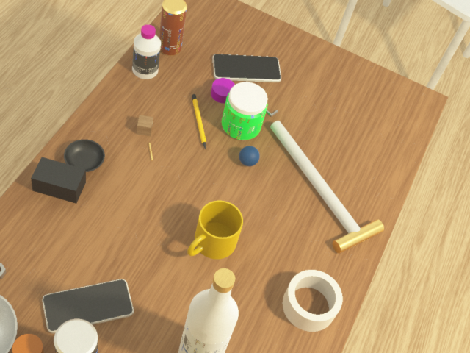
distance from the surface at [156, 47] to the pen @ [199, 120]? 0.18 m.
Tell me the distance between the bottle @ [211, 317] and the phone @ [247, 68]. 0.74 m.
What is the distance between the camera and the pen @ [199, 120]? 1.52 m.
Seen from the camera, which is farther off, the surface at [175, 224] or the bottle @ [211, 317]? The surface at [175, 224].
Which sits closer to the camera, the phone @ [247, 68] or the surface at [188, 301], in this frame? The surface at [188, 301].
